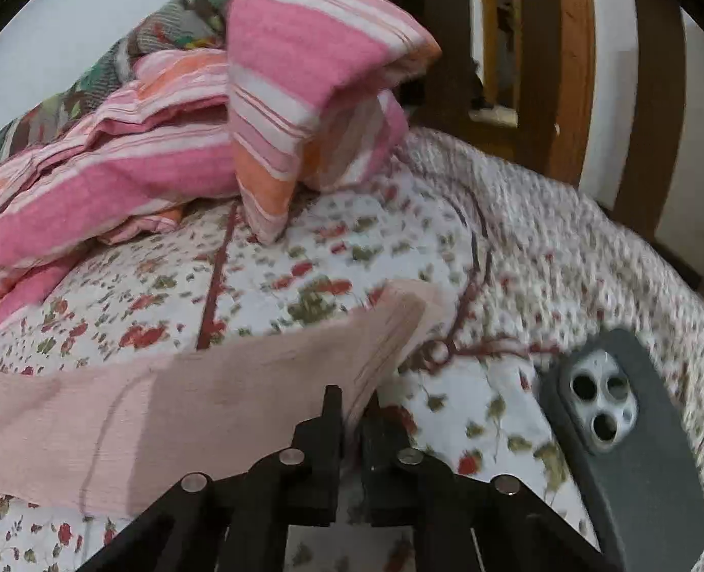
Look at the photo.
camera to the spot at (315, 529) distance pls
(Unit: centimeters) Roughly is fine. Leave out the unit. -> 8
Quick one: depth of the spot at (112, 217)? (Unit: centimeters) Roughly is fine. Leave out the unit. -> 28
Which has the larger depth value, the spot at (527, 433) or the spot at (450, 331)? -> spot at (450, 331)
distance camera the spot at (375, 116)
(Unit: centimeters) Roughly is fine. Leave out the unit. -> 30
Please give distance of the spot at (87, 315) from the spot at (315, 529). (Unit: centimeters) Roughly is fine. Leave out the unit. -> 26
Tell me the distance from the viewpoint to the spot at (343, 132). (Unit: centimeters) Roughly is fine. Leave out the unit. -> 29
Depth of the spot at (87, 315) from the viewer? (Unit: centimeters) Roughly is fine. Leave out the unit. -> 20
